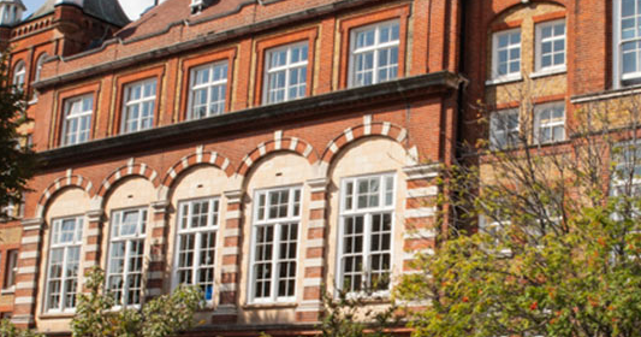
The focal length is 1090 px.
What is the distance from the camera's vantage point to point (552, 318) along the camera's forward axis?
53.6 feet

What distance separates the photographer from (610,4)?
2448cm

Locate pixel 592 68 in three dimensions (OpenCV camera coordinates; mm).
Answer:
(6199, -2290, 24339)

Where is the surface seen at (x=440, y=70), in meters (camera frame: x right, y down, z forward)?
(3.07, -2.51, 27.68)

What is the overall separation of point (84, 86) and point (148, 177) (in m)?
5.84

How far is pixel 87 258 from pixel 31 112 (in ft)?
26.2

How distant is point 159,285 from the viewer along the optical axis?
33.4 m

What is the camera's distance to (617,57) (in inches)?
953

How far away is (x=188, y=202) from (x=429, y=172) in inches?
370

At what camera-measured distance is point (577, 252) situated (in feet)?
57.4

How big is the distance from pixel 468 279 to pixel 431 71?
1112 cm

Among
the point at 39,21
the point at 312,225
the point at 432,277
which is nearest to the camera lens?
the point at 432,277

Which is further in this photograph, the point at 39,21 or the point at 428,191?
the point at 39,21

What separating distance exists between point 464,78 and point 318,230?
576 cm

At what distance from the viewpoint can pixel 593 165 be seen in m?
18.2

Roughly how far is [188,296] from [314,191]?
179 inches

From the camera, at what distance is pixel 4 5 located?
151 ft

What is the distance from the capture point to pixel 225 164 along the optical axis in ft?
107

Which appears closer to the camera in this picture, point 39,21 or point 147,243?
point 147,243

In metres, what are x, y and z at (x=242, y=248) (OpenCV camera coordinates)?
(-2.17, 2.25, 31.54)

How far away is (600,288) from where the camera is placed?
15.8 meters

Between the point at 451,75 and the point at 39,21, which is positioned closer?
the point at 451,75

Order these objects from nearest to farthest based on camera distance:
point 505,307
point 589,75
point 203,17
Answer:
point 505,307 → point 589,75 → point 203,17
